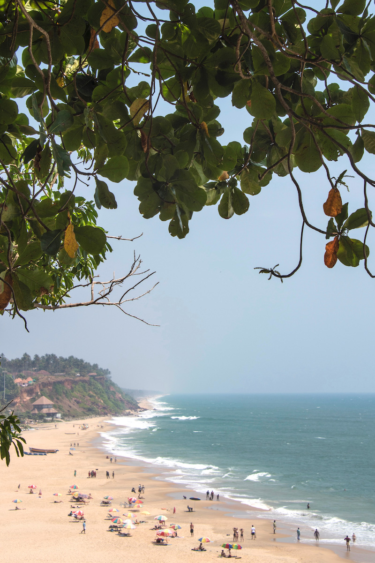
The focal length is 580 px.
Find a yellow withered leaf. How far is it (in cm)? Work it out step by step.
Position in the image: (70, 241)
Edges: (69, 223), (71, 257)
Apparent span = sqrt((71 - 69)**2 + (257 - 223)**2) = 34 px
Physical span ~ 14.4 cm
Distance from the camera = focal length * physical span / apparent span = 580 * 14.4 / 34 = 245.6 cm
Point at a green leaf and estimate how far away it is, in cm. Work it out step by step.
Position in the image: (307, 154)
Edges: (305, 131), (310, 171)
Apparent span = sqrt((310 - 305)**2 + (171 - 131)**2) = 40 px
Physical span ~ 17.7 cm
Distance from the camera = focal length * physical span / apparent span = 580 * 17.7 / 40 = 256.6 cm
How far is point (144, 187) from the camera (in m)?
2.530
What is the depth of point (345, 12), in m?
2.484
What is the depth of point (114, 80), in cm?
256.0
